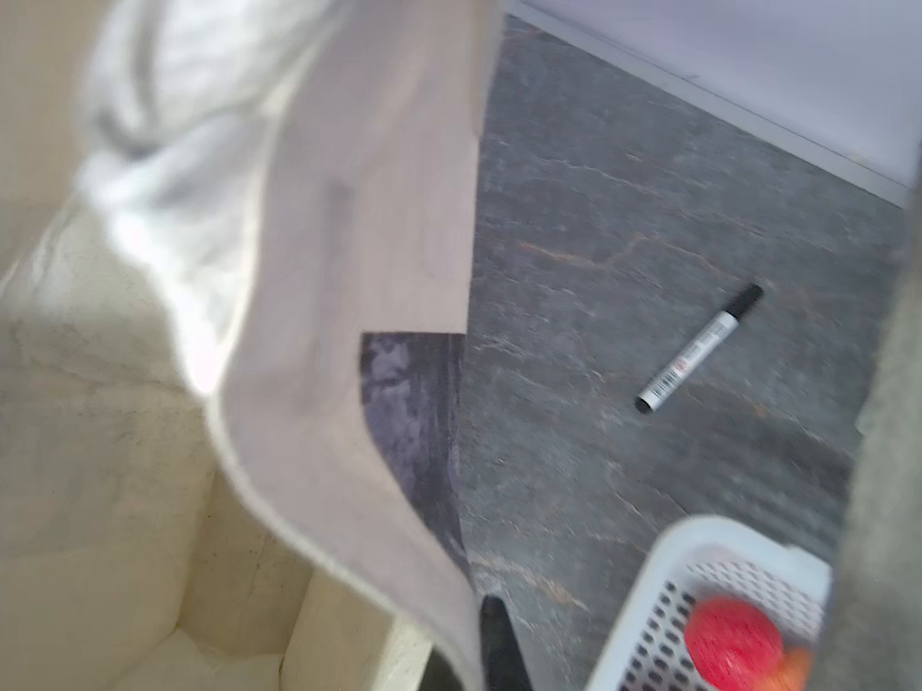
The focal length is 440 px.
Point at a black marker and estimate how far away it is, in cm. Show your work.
Pixel: (670, 377)
Opposite edges: (638, 410), (760, 287)
Size in the image = √((760 - 638)² + (410 - 287)²) = 173 px
Actual size ≈ 14.0 cm
Distance = focal length · actual size / size in the image = 440 · 14.0 / 173 = 35.6 cm
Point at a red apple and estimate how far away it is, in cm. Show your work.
Pixel: (731, 634)
Opposite edges: (699, 674), (761, 611)
Size in the image = √((761 - 699)² + (674 - 611)²) = 88 px
Actual size ≈ 5.4 cm
Distance = focal length · actual size / size in the image = 440 · 5.4 / 88 = 27.0 cm
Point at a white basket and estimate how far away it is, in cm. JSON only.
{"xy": [774, 582], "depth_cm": 25.0}
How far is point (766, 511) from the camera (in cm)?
33.5
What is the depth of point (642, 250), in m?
0.383
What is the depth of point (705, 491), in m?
0.341
